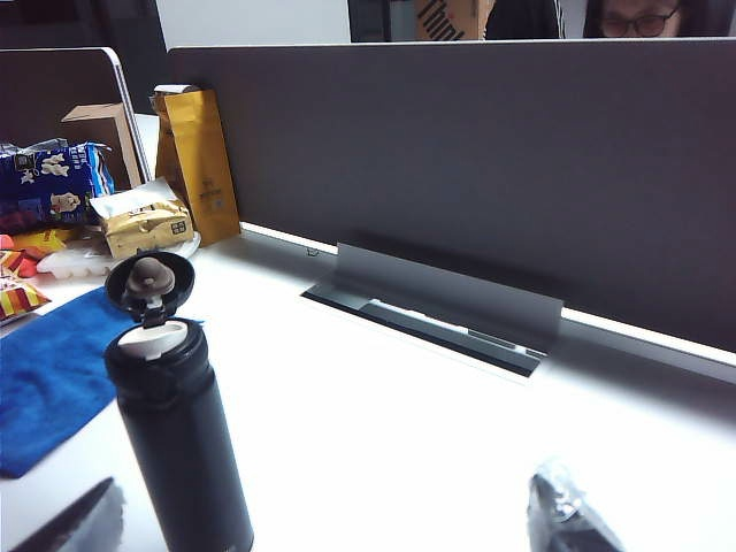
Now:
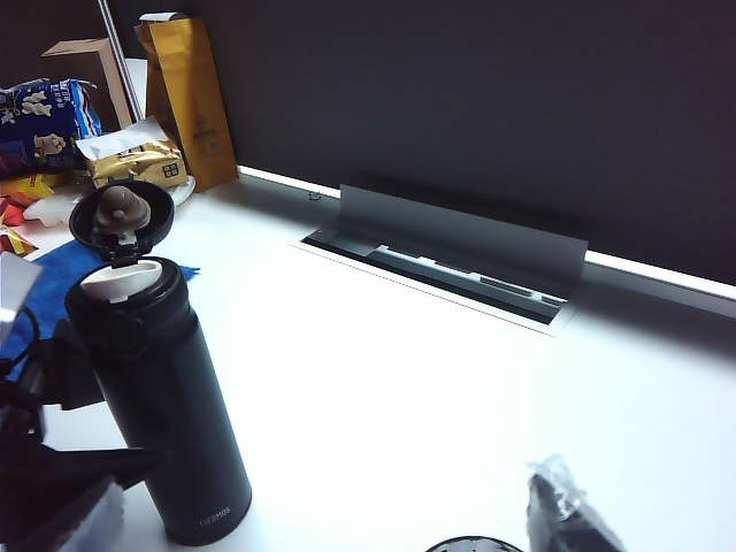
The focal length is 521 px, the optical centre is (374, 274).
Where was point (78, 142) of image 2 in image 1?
[92, 200]
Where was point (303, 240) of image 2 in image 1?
[302, 295]
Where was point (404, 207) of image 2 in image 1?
[396, 265]
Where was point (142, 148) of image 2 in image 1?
[152, 207]
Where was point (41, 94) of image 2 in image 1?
[60, 157]
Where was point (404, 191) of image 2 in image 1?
[396, 249]
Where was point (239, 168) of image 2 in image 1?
[242, 224]
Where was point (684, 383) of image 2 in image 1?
[652, 432]
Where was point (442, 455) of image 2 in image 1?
[430, 500]
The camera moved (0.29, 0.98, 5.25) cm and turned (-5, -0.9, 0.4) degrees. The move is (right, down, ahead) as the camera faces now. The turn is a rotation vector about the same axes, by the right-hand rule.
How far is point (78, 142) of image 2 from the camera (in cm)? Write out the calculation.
Same point in image 1: (92, 200)
Lens distortion: small
Without the rotation = (92, 200) rotated by (5, 0.9, -0.4) degrees = (97, 156)
Shift in x = 97 − 78 = 19 px
Pixels from centre = 97 − 374 = -277 px
Depth = (focal length × move right − pixels from centre × move ahead) / shift = (521 × 0.29 − (-277) × 5.25) / 19 = (151.09 − (-1454.25)) / 19 = 1605.34 / 19 = 84.5 cm
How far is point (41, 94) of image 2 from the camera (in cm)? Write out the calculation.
Same point in image 1: (60, 157)
Lens distortion: small
Without the rotation = (60, 157) rotated by (5, 0.9, -0.4) degrees = (63, 112)
Shift in x = 63 − 41 = 22 px
Pixels from centre = 63 − 374 = -311 px
Depth = (focal length × move right − pixels from centre × move ahead) / shift = (521 × 0.29 − (-311) × 5.25) / 22 = (151.09 − (-1632.75)) / 22 = 1783.84 / 22 = 81.1 cm
